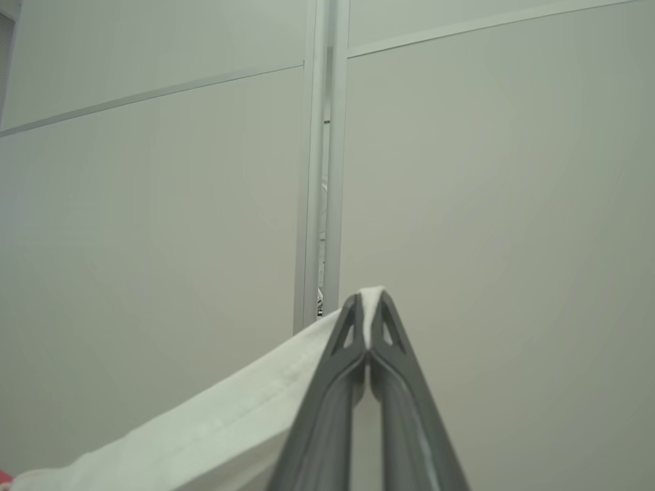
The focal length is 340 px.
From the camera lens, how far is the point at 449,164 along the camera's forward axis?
49.1cm

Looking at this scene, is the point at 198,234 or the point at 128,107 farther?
the point at 128,107

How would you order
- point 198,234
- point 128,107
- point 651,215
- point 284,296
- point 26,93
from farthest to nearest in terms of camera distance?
point 26,93 > point 128,107 > point 198,234 > point 284,296 > point 651,215

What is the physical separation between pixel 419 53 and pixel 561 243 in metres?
0.34

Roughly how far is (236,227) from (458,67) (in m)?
0.44

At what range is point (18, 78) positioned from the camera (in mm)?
835

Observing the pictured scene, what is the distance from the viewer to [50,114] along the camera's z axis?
79.1 cm

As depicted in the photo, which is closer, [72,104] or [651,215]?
[651,215]

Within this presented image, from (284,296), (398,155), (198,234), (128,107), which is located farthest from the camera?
(128,107)

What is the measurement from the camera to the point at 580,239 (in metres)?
0.41

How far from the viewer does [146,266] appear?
668 millimetres

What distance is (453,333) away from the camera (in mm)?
461

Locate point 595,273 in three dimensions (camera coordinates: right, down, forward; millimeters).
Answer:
(340, 34, 394)

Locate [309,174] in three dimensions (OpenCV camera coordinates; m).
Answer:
(-0.030, -0.115, 0.574)

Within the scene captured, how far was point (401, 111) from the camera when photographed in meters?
0.52

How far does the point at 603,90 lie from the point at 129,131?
2.658 ft

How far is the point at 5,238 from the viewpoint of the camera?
796mm

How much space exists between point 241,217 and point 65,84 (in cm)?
52.7

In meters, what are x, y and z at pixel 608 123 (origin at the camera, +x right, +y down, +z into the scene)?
(0.361, -0.159, 0.407)

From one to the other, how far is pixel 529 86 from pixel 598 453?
1.599ft

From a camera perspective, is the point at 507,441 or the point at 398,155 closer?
the point at 507,441

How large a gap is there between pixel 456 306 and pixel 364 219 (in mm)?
198

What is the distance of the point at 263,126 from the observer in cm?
61.4
